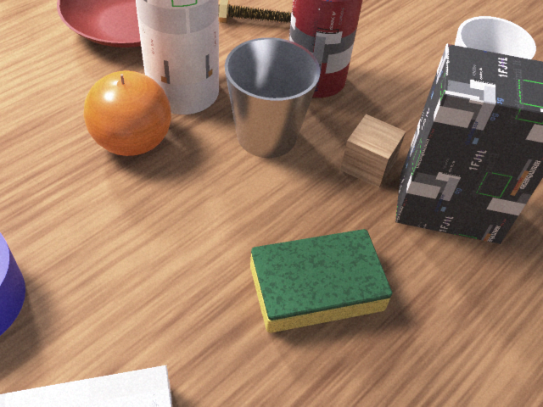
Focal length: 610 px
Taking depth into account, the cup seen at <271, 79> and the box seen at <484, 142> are 9in apart.
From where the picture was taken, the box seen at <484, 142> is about 18in away.
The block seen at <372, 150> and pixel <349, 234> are 4in apart.
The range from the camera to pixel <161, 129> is 22in.
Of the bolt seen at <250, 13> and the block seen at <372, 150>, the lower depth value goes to the block.
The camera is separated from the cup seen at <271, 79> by 24in.
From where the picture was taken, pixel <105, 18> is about 28in away.
